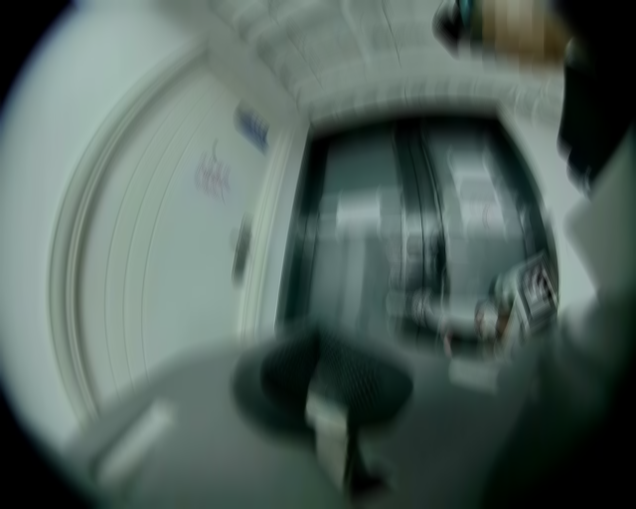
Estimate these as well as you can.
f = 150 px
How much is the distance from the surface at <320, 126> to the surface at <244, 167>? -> 102.4 centimetres
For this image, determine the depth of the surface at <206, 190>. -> 60.7 centimetres
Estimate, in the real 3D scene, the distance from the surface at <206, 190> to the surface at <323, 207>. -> 83.4 centimetres
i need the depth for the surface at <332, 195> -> 117.0 centimetres
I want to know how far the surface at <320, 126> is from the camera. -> 126.8 centimetres
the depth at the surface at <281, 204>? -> 103.2 centimetres
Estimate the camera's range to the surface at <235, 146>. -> 69.7 centimetres
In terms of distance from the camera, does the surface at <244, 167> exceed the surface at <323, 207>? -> Nope
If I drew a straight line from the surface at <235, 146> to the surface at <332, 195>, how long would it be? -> 77.7 centimetres
